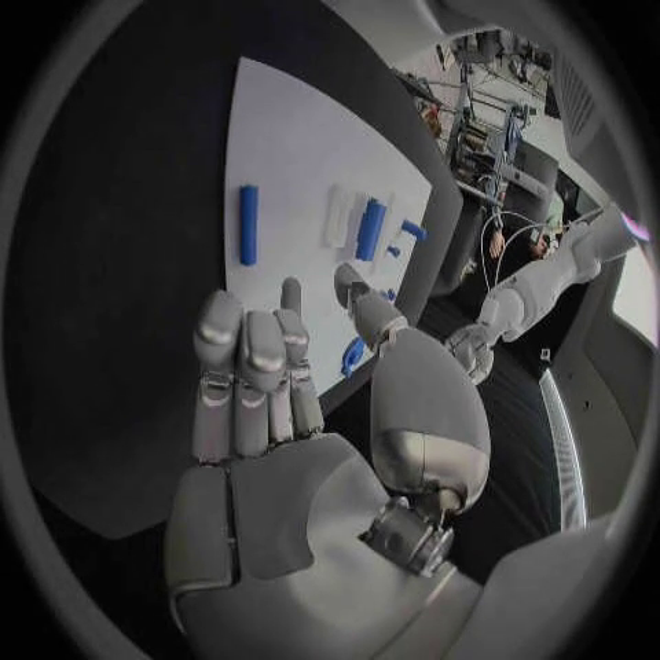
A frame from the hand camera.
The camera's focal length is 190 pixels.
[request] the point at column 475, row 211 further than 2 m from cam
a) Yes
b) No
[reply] b) No
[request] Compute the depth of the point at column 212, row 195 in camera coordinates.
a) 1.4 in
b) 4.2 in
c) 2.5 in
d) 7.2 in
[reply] b) 4.2 in
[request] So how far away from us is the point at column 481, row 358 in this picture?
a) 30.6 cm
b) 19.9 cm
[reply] a) 30.6 cm
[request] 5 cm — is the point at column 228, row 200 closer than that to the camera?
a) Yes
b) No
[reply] b) No
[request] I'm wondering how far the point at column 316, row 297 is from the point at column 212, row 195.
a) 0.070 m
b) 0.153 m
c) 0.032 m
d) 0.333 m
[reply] b) 0.153 m
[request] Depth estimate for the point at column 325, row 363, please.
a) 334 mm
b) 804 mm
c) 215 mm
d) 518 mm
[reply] a) 334 mm
